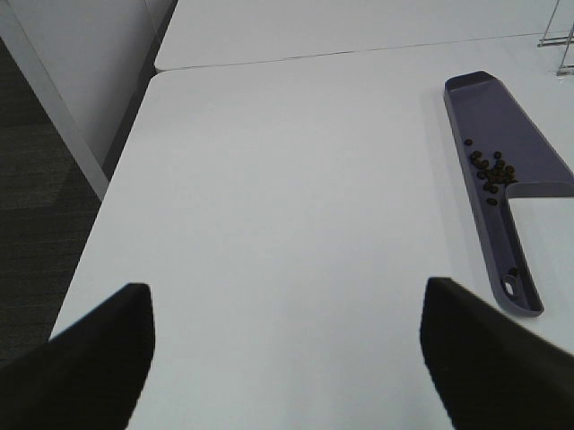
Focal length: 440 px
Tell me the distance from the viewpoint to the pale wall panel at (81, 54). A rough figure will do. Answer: 59 centimetres
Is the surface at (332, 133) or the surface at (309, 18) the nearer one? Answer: the surface at (332, 133)
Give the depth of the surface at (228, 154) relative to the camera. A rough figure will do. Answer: 54 centimetres
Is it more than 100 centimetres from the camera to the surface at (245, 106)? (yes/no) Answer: no
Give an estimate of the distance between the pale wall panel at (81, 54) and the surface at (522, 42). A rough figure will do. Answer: 60 centimetres
